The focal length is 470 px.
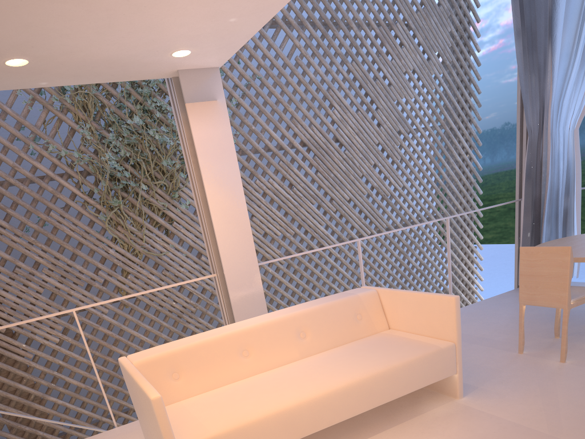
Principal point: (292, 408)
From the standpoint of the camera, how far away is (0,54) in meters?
1.19

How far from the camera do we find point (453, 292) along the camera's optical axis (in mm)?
5124

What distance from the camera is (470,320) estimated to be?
2.37m

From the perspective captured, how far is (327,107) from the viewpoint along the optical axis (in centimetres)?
366

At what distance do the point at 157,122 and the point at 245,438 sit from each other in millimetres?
2758

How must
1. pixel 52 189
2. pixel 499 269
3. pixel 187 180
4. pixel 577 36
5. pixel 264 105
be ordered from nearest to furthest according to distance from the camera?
pixel 577 36 < pixel 52 189 < pixel 187 180 < pixel 264 105 < pixel 499 269

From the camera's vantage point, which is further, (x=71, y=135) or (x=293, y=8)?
(x=293, y=8)

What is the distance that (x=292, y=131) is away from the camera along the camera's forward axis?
4804mm

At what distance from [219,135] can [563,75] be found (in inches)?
69.5

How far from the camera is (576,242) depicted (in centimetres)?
196

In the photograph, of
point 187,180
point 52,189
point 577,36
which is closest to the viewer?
point 577,36

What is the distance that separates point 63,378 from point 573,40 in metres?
3.29

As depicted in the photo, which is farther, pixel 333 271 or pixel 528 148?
pixel 333 271

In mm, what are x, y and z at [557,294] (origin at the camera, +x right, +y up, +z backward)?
(923, 397, -1638)

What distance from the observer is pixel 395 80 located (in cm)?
395

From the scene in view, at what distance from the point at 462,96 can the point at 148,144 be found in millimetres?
3253

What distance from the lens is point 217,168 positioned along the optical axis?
67.9 inches

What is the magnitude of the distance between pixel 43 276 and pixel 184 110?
5.38 feet

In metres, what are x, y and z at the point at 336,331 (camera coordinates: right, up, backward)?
(0.16, 0.28, -1.69)

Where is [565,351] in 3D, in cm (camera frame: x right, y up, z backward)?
(98, 20, -169)

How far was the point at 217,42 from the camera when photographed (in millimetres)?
1393

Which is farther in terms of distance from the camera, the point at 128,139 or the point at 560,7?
the point at 128,139

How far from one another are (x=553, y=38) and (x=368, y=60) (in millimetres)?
1906
